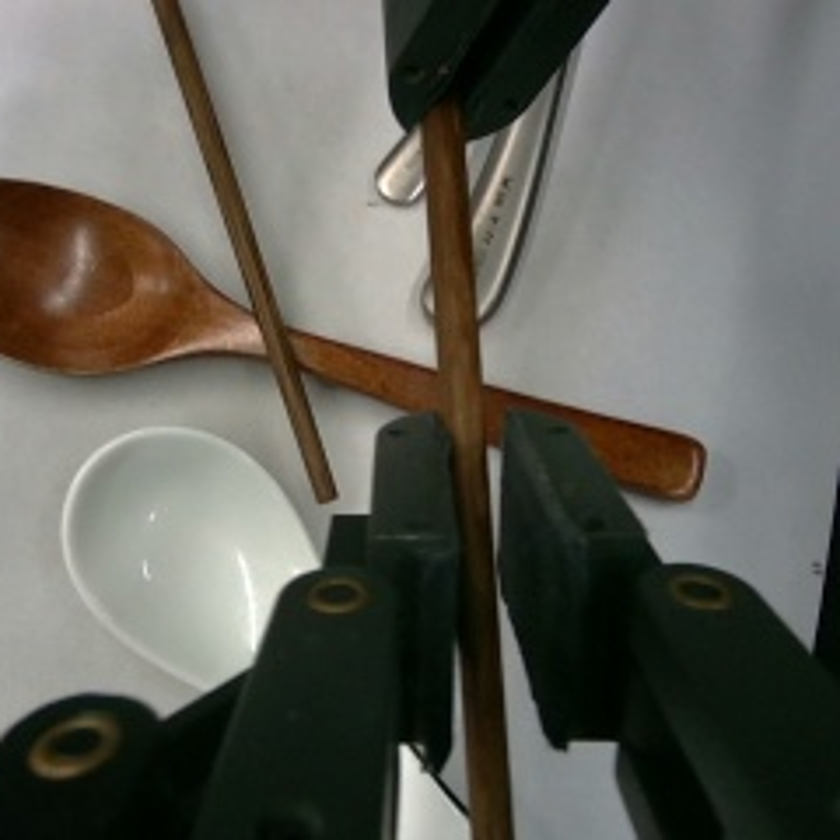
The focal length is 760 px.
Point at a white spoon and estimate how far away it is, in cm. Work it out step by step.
Pixel: (176, 547)
Edge pixels: (115, 635), (245, 453)
Span in pixels = √((245 − 115)² + (635 − 453)²) = 224 px
True span ≈ 4.3 cm
Depth = focal length × true span / span in pixels = 760 × 4.3 / 224 = 14.6 cm
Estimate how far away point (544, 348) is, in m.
0.180
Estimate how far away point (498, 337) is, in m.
0.180
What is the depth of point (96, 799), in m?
0.050
